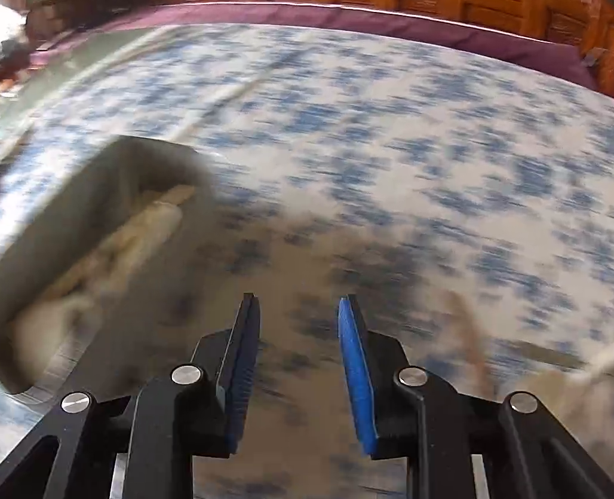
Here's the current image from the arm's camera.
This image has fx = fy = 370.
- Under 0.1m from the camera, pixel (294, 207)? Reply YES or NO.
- NO
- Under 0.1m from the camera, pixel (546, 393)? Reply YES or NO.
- NO
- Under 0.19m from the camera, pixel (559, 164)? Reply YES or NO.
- NO
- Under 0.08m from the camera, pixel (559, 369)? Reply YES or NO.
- NO
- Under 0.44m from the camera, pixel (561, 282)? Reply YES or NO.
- YES
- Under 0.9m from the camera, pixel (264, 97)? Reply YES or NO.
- YES
